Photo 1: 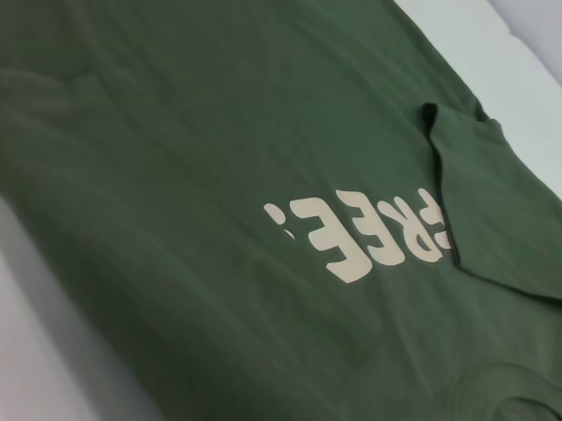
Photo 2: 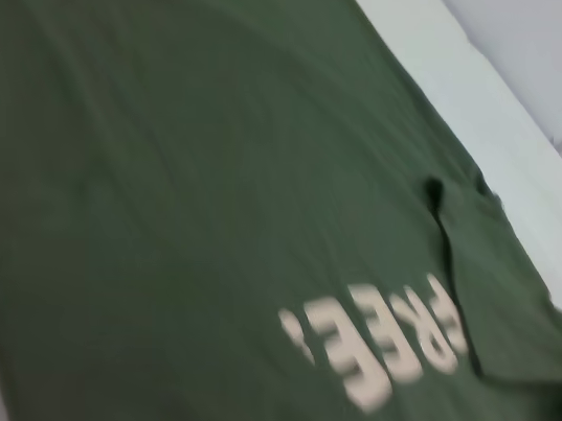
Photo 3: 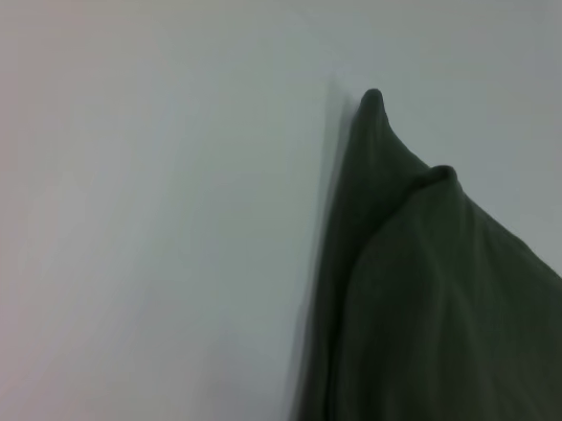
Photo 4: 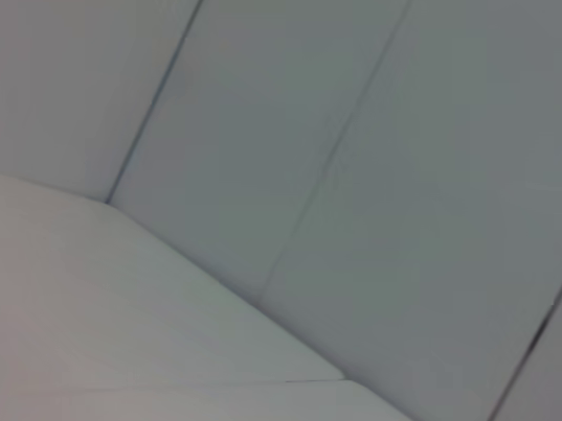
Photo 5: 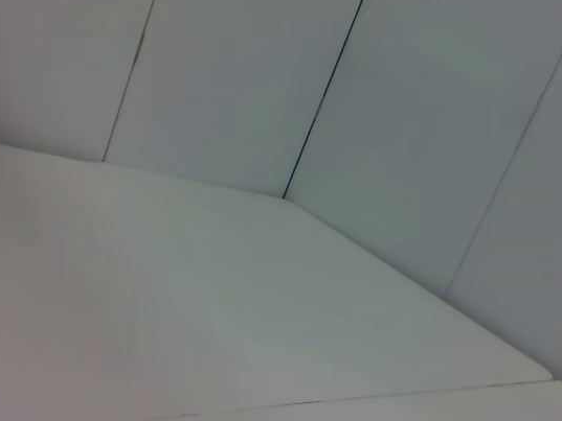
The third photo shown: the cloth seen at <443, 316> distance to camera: 22.9cm
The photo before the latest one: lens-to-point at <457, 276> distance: 86.1cm
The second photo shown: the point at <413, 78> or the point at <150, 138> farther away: The point at <413, 78>
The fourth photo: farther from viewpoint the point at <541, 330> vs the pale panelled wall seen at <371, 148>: The pale panelled wall seen at <371, 148>
